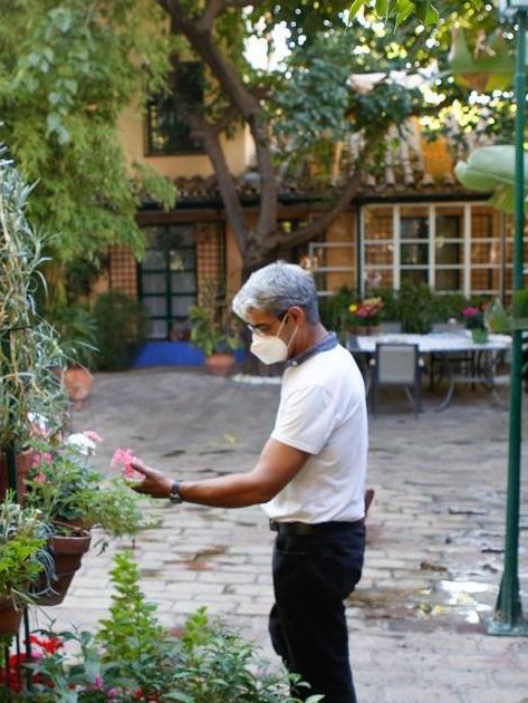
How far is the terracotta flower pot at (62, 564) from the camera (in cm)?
264.6
